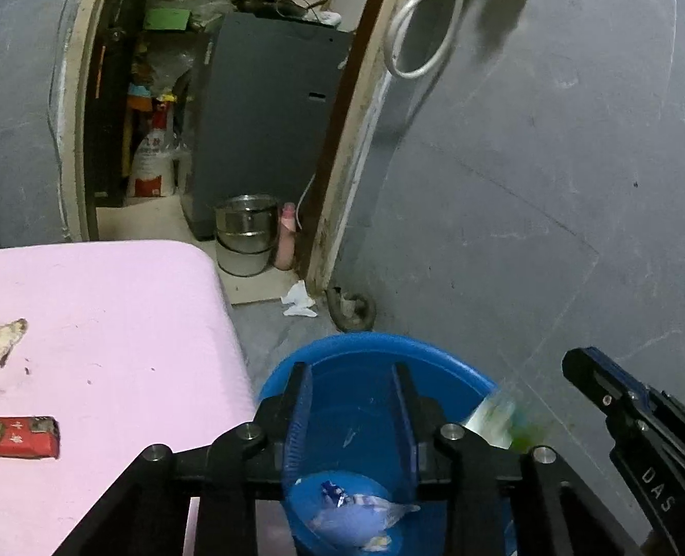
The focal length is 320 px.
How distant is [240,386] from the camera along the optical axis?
0.539ft

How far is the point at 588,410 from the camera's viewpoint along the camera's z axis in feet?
1.352

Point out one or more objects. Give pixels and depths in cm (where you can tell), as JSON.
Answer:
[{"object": "pipe stub", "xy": [354, 310], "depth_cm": 98.0}, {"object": "crumpled tissue", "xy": [297, 299], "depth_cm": 99.3}, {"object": "blue basin", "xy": [377, 356], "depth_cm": 34.4}, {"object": "red packet", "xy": [12, 438]}, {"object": "scrap", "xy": [1, 338]}, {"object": "steel pot", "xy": [246, 226], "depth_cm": 92.7}]

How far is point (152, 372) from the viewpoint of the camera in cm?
15.1

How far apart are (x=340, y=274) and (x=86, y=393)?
0.926 meters

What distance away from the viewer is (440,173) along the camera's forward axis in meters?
0.705

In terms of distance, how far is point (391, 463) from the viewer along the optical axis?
40.1cm

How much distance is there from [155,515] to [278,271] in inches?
41.91

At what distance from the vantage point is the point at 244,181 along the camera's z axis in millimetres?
1059

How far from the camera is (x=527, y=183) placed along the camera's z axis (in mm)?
516

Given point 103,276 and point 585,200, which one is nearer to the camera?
point 103,276

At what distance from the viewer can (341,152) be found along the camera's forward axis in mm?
817

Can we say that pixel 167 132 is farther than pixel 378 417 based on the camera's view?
Yes

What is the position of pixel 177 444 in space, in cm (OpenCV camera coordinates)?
(-8.0, 7.9, 12.2)

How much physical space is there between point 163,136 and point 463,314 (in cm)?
148.0

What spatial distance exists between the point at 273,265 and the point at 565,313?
918mm

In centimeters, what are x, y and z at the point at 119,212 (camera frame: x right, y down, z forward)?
(-102.2, -30.9, 116.0)

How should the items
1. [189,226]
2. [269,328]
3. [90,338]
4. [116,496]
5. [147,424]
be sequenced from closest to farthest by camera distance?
[116,496] < [147,424] < [90,338] < [269,328] < [189,226]
